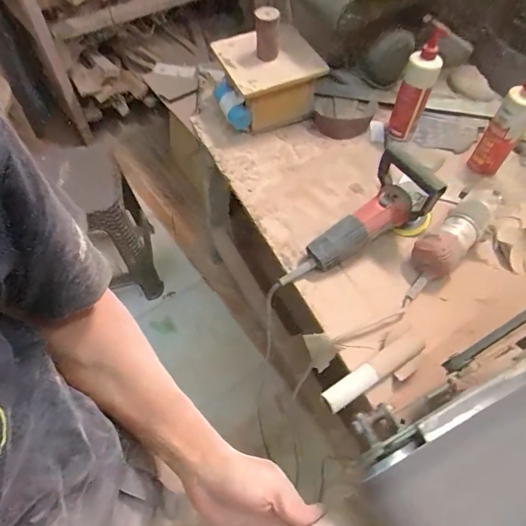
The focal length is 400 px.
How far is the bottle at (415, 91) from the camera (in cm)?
86.7
